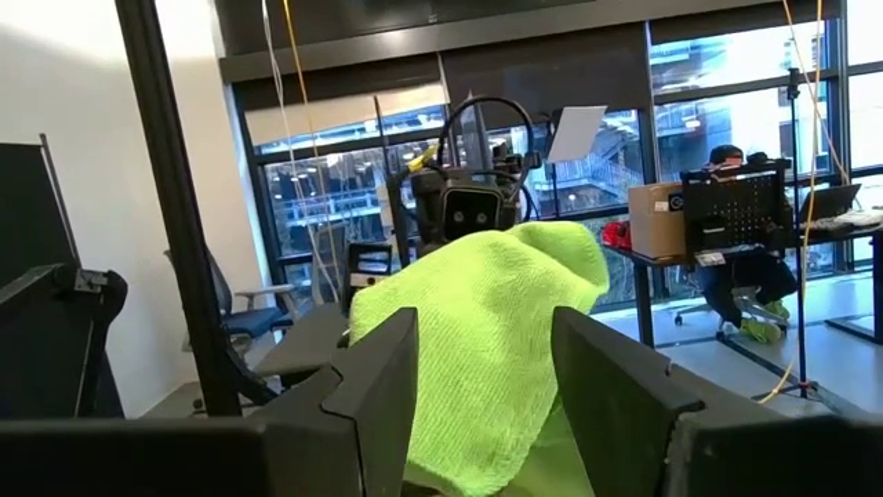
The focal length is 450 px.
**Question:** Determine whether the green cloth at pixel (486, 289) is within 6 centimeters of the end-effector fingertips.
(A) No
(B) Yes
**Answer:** A

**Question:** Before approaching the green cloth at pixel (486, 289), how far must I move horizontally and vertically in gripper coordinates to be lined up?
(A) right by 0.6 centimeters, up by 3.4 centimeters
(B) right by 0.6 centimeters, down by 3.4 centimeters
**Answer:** B

